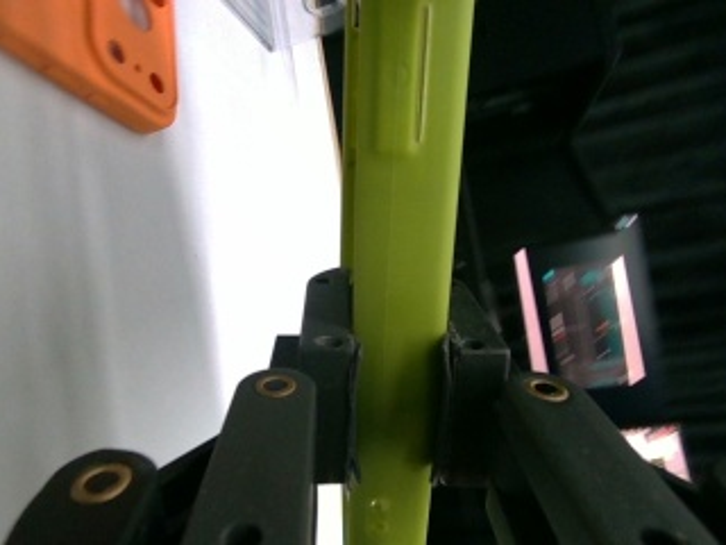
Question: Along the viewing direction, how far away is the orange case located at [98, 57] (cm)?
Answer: 15.3 centimetres

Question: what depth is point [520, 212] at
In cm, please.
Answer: 135.1 centimetres

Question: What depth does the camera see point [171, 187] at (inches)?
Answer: 8.1 inches

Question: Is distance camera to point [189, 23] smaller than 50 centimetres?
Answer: yes

